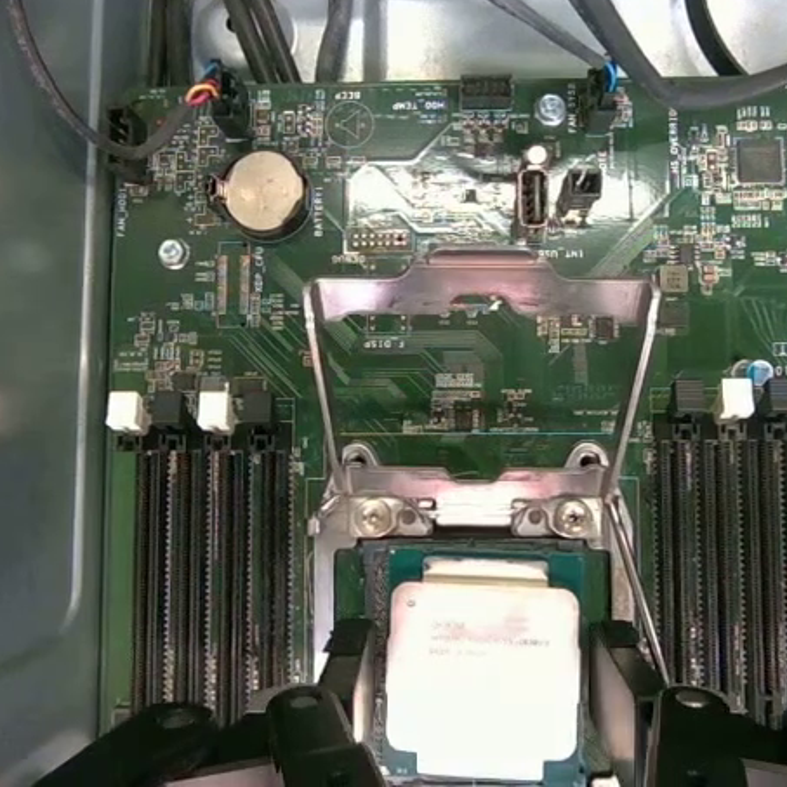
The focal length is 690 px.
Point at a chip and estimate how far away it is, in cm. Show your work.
Position in the image: (760, 157)
Edges: (735, 162), (784, 162)
Size in pixels = 784 − 735 = 49 px
Real size ≈ 1.2 cm
Distance = focal length × real size ÷ size in pixels = 690 × 1.2 ÷ 49 = 16.9 cm
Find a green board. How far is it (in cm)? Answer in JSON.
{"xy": [713, 209], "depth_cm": 16.9}
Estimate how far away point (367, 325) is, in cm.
17.0
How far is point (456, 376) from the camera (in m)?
0.168
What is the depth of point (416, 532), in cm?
16.1
